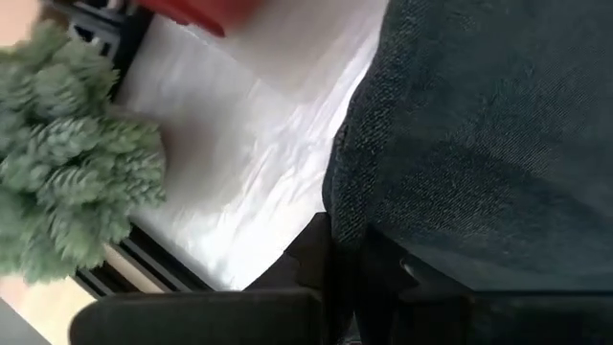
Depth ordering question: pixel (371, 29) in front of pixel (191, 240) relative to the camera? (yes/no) Yes
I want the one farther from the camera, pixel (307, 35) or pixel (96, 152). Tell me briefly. Measured from the camera, the farther of pixel (307, 35) and pixel (96, 152) is pixel (307, 35).
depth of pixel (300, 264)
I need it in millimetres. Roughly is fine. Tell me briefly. The camera sees pixel (300, 264) at a depth of 69 mm.
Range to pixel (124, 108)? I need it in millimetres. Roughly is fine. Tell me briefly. Measured from the camera, pixel (124, 108) is 284 mm away.
